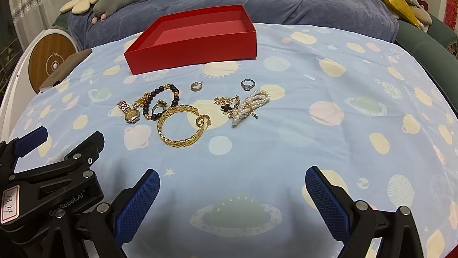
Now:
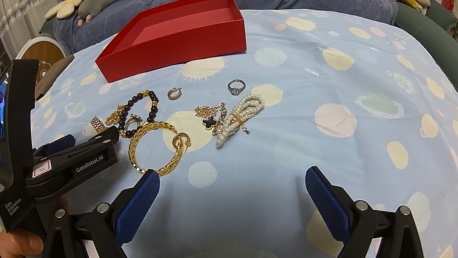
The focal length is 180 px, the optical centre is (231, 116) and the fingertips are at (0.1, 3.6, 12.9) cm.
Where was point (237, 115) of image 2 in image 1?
[249, 103]
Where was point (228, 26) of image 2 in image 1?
[242, 36]
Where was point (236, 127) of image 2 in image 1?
[248, 112]
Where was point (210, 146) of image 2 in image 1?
[227, 125]
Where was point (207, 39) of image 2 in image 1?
[225, 45]
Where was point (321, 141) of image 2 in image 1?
[314, 127]
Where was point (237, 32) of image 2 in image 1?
[250, 42]
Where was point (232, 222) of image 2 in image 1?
[244, 181]
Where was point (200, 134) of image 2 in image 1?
[218, 117]
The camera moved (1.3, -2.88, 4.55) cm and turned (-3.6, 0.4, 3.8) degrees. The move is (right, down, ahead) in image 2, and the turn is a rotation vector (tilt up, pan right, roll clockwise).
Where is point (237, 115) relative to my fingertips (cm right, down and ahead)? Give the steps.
Match in image 1: (249, 103)
Lens distortion: small
Without the rotation = (249, 103) rotated by (3.6, -0.4, -3.8) degrees = (247, 90)
Parallax in y = 90 - 115 = -25 px
Pixels from centre = 90 - 116 = -26 px
Depth = (focal length * move down - pixels from centre * move ahead) / parallax = (180 * (-2.88) - (-26) * 4.55) / (-25) = (-518.4 - (-118.3)) / (-25) = -400.1 / (-25) = 16.0 cm
Right of the camera = (x - centre x) * depth / focal length = (237 - 231) * 16.0 / 180 = 0.5 cm
Down from the camera = (y - centre y) * depth / focal length = (115 - 116) * 16.0 / 180 = -0.1 cm
From the fingertips = (right, down, depth) - fingertips = (0.5, -0.1, 16.0) - (0.1, 3.6, 12.9) = (0.4, -3.7, 3.1) cm
Between the fingers? no
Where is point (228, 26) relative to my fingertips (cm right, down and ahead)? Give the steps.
Match in image 1: (242, 36)
Lens distortion: small
Without the rotation = (242, 36) rotated by (3.6, -0.4, -3.8) degrees = (235, 22)
Parallax in x = 235 - 228 = 7 px, too small to triangulate
Depth ~ 21.7 cm
Right of the camera ~ -0.3 cm
Down from the camera ~ -11.8 cm
From the fingertips = (right, down, depth) - fingertips = (-0.3, -11.8, 21.7) - (0.1, 3.6, 12.9) = (-0.4, -15.4, 8.8) cm
Between the fingers? no
